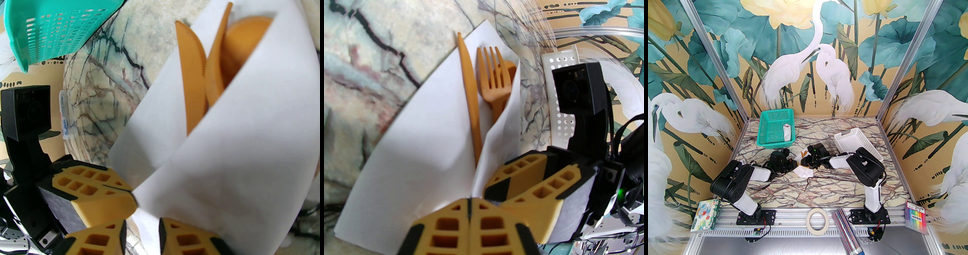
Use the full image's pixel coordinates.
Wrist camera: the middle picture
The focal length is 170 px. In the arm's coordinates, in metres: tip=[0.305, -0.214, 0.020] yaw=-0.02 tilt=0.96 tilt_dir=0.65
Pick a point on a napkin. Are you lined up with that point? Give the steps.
Napkin: at (429, 139)
Going straight down, the gripper lands at: (446, 194)
Gap right in the picture ≈ -0.014 m
Gap up in the picture ≈ 0.037 m
Picture right, in the arm's axes = (cos(yaw), sin(yaw)) = (cos(-0.02), sin(-0.02)) = (1.000, -0.020)
Picture up, in the arm's axes = (-sin(yaw), cos(yaw)) = (0.020, 1.000)
Move = gap right × picture right + gap up × picture up = -0.014 × (1.000, -0.020) + 0.037 × (0.020, 1.000) = (-0.013, 0.037) m
New position = tip + move = (0.305, -0.214) + (-0.013, 0.037) = (0.292, -0.177) m
Distance to move = √((-0.013)² + 0.037²) = 0.039 m
Lined up (within 0.02 m)? 0.039 ≥ 0.02, so no
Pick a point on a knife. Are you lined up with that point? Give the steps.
Knife: at (470, 99)
Going straight down, the gripper lands at: (446, 194)
Gap right in the picture ≈ 0.019 m
Gap up in the picture ≈ 0.063 m
Picture right, in the arm's axes = (cos(yaw), sin(yaw)) = (cos(-0.02), sin(-0.02)) = (1.000, -0.020)
Picture up, in the arm's axes = (-sin(yaw), cos(yaw)) = (0.020, 1.000)
Move = gap right × picture right + gap up × picture up = 0.019 × (1.000, -0.020) + 0.063 × (0.020, 1.000) = (0.020, 0.063) m
New position = tip + move = (0.305, -0.214) + (0.020, 0.063) = (0.325, -0.151) m
Distance to move = √(0.020² + 0.063²) = 0.066 m
Lined up (within 0.02 m)? 0.066 ≥ 0.02, so no
